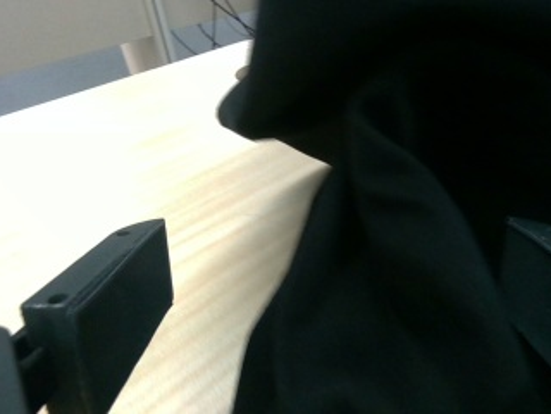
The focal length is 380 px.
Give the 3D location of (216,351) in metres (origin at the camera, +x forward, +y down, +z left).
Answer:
(0.149, 0.057, 0.023)

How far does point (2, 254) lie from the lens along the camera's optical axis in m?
0.20

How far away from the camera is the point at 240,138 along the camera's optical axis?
265mm

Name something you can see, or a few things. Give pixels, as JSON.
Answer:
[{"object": "garment", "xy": [455, 173]}]

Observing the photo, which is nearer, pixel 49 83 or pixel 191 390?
pixel 191 390

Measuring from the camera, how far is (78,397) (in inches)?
2.53

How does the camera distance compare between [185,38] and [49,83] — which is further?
[49,83]

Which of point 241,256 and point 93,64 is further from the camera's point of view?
point 93,64

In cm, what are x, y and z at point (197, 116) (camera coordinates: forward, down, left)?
(29.5, -7.0, 6.0)

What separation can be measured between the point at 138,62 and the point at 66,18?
0.50 metres

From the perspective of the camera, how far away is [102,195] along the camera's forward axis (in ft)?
0.76

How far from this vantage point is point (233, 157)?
9.75 inches

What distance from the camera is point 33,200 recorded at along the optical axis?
233 millimetres

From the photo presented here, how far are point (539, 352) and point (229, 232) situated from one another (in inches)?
5.78

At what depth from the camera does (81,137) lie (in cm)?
28.6

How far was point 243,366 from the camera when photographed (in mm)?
135

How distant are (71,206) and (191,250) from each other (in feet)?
0.29

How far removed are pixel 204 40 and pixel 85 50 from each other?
1.670ft
